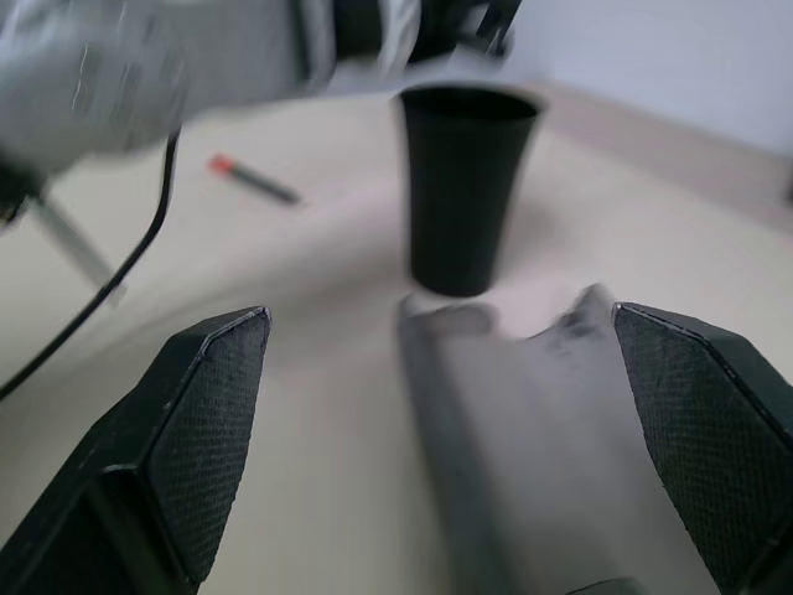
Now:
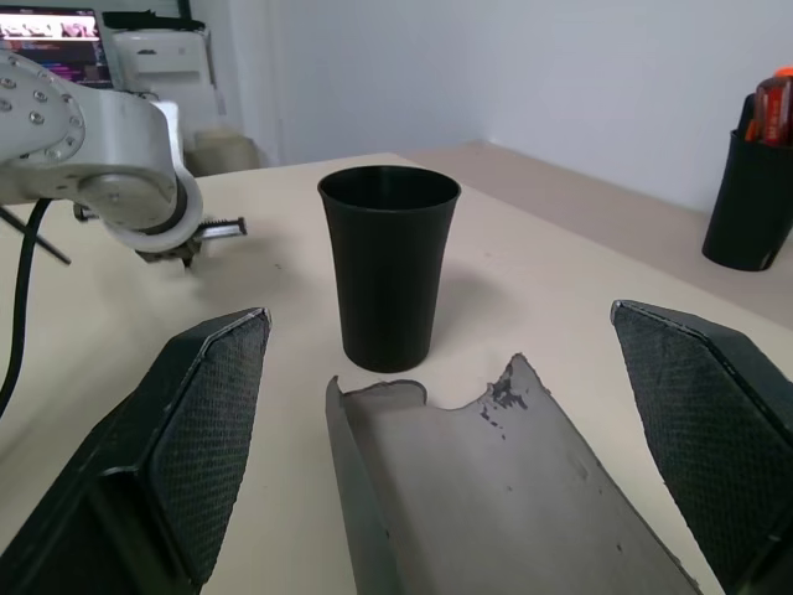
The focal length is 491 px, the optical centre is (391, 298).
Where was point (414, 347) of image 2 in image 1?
[483, 272]
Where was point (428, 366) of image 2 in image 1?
[495, 293]
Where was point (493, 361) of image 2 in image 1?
[563, 291]
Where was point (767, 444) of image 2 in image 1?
on the gripper
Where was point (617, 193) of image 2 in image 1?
[690, 131]
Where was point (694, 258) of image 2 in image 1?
[775, 202]
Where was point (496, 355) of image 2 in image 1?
[566, 285]
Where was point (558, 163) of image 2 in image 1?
[625, 96]
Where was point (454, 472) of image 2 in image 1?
[526, 397]
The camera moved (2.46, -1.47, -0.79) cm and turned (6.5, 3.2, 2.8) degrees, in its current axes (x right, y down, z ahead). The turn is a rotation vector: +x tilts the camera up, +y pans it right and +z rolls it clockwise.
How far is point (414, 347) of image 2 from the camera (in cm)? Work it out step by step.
In image 1: (483, 272)
Lens distortion: small
Corrected for the turn = (483, 272) rotated by (-6.5, -3.2, -2.8) degrees = (455, 324)
Disparity in x = 455 - 414 = 41 px
Pixels from centre = 455 - 391 = 64 px
Depth = (focal length * move right - pixels from centre * move ahead) / disparity = (491 * 2.46 - 64 * (-0.79)) / 41 = (1207.86 - (-50.56)) / 41 = 1258.42 / 41 = 30.7 cm
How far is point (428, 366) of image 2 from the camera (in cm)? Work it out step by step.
In image 1: (495, 293)
Lens distortion: small
Corrected for the turn = (495, 293) rotated by (-6.5, -3.2, -2.8) degrees = (468, 344)
Disparity in x = 468 - 428 = 40 px
Pixels from centre = 468 - 391 = 77 px
Depth = (focal length * move right - pixels from centre * move ahead) / disparity = (491 * 2.46 - 77 * (-0.79)) / 40 = (1207.86 - (-60.83)) / 40 = 1268.69 / 40 = 31.7 cm
